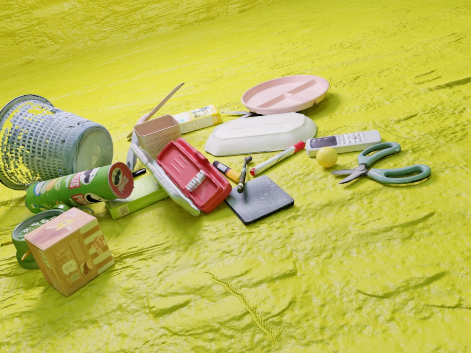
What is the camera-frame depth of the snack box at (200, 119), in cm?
127.8
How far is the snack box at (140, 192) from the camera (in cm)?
96.4
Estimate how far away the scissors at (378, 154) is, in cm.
86.7
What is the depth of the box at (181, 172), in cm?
88.9
